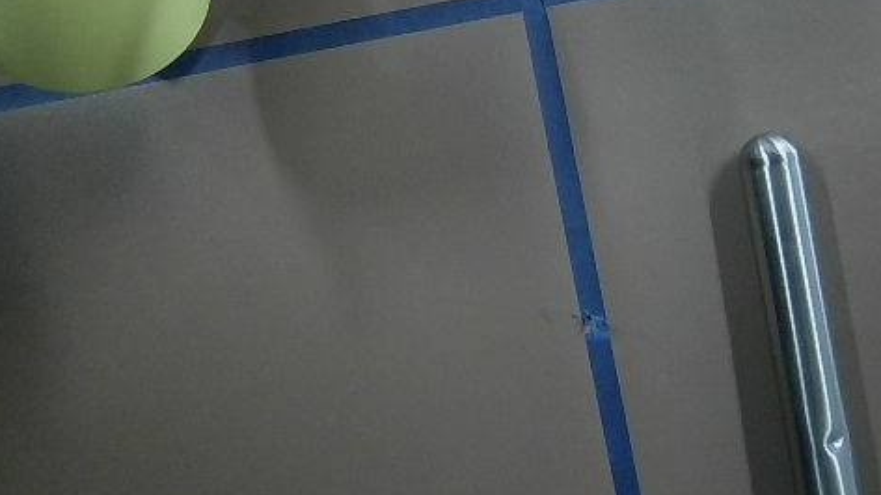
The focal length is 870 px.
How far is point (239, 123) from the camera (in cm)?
34.4
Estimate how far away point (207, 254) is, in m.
0.344
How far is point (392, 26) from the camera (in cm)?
34.5
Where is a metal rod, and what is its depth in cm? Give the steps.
Location: (783, 233)
Opposite edges: (784, 359), (833, 350)
Apparent size = sqrt((833 - 784)^2 + (359 - 350)^2) = 50 px
Physical size: about 1.9 cm
Distance from the camera = focal length * physical size / apparent size = 870 * 1.9 / 50 = 33.1 cm
